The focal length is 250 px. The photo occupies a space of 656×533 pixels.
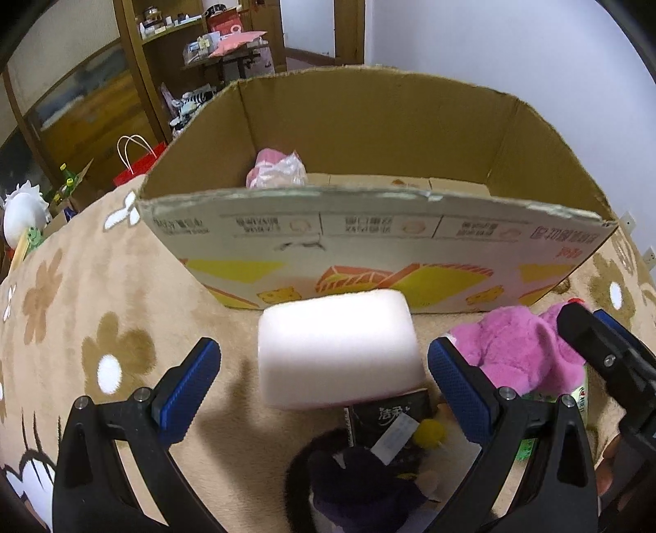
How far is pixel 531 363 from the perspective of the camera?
0.093 metres

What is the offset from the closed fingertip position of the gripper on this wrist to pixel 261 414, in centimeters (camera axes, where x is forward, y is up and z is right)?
(0.3, -5.5, -3.9)

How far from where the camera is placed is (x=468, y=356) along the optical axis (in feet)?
0.385

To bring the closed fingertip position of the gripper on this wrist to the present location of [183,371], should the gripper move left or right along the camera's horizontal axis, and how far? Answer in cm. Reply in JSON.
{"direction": "left", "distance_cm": 5.2}

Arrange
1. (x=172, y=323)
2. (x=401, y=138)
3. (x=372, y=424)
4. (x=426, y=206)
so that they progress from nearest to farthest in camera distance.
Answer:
(x=426, y=206) → (x=372, y=424) → (x=172, y=323) → (x=401, y=138)

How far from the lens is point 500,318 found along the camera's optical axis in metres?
0.114

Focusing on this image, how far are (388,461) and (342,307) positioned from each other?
7.5 centimetres

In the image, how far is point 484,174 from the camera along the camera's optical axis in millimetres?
207

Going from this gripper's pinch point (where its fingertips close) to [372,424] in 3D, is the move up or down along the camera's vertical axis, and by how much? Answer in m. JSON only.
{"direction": "down", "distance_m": 0.046}

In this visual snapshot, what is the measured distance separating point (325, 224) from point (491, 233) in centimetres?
6.4

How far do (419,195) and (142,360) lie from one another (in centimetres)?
21.0

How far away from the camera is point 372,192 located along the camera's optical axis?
0.070 metres

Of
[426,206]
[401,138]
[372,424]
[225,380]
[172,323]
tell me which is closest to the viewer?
[426,206]

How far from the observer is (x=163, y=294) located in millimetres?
180

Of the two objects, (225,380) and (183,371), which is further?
(225,380)

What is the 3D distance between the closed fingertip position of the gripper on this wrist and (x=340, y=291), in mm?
24

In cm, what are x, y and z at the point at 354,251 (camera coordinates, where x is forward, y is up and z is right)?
(9.9, 0.7, 1.2)

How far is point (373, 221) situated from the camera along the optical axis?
8.2 centimetres

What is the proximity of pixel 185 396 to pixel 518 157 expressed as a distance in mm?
269

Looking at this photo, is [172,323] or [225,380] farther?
[172,323]

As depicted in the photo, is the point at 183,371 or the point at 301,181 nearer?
the point at 183,371

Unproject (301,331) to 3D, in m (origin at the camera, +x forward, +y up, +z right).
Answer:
(0.113, -0.029, -0.011)

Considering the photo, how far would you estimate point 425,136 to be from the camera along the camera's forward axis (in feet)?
0.607

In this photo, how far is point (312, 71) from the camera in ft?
0.477

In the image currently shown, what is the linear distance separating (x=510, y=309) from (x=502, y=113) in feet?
0.541

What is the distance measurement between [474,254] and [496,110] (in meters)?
0.159

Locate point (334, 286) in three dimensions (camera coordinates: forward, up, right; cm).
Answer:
(12.9, -0.9, 0.5)
